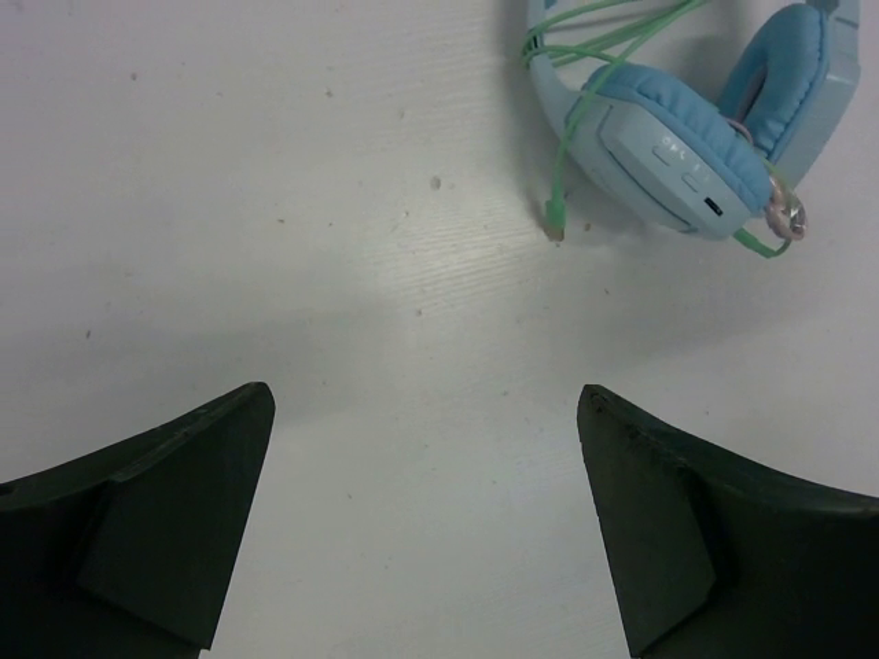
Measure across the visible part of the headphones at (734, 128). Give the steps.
Real size ~ 15.3 cm
Opposite edges: (554, 128), (834, 128)
Size in the image = 834 - 554 = 280 px
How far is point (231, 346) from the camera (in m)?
0.32
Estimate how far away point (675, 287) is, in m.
0.38
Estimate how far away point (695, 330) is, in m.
0.39
